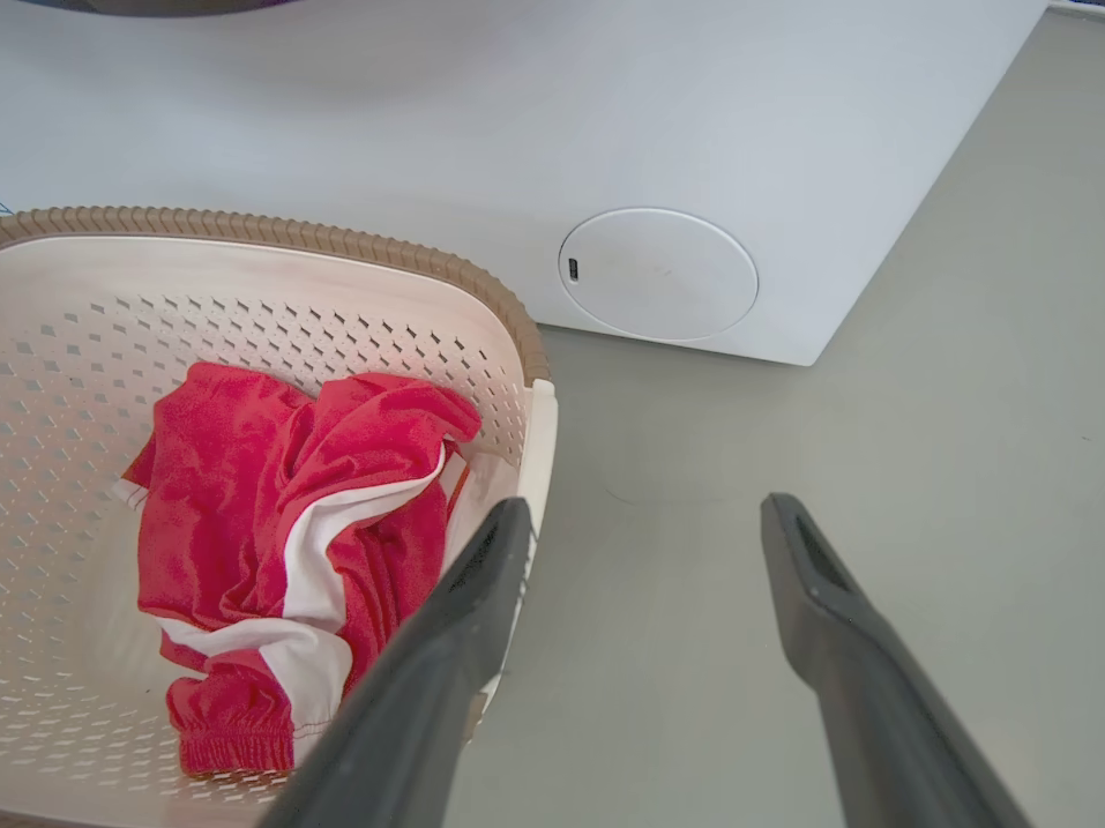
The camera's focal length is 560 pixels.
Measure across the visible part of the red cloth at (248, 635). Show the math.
Physical span ≈ 17.1 cm
Opposite edges: (211, 770), (314, 401)
Span in the image = √((314 - 211)² + (770 - 401)²) = 383 px
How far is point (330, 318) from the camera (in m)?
0.285
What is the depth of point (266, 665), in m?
0.224
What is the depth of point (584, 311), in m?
0.353
